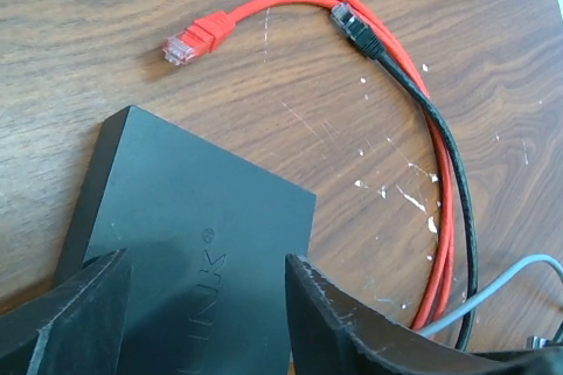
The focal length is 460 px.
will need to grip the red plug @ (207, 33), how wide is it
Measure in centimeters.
1.4cm.
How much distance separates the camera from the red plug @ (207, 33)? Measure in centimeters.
19.9cm.
